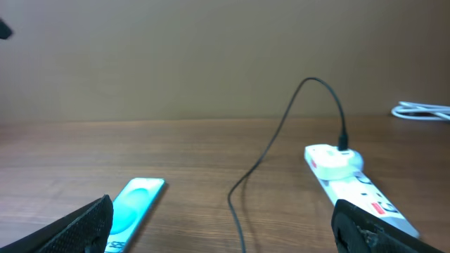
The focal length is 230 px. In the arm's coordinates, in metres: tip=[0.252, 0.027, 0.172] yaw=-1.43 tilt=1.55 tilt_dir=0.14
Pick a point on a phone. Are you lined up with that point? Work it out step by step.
Phone: pixel (133, 202)
Going straight down, the gripper lands: below the picture
Error right in the picture ≈ -0.156 m
Error up in the picture ≈ 0.201 m
Picture right, in the arm's axes = (cos(yaw), sin(yaw)) = (cos(-1.43), sin(-1.43)) = (0.140, -0.990)
Picture up, in the arm's axes = (-sin(yaw), cos(yaw)) = (0.990, 0.140)
Move = error right * picture right + error up * picture up = -0.156 * (0.140, -0.990) + 0.201 * (0.990, 0.140) = (0.177, 0.183) m
New position = tip + move = (0.252, 0.027) + (0.177, 0.183) = (0.429, 0.210) m
Distance to move = sqrt(0.177^2 + 0.183^2) = 0.255 m
Lined up (within 0.02 m)? 0.255 >= 0.02, so no
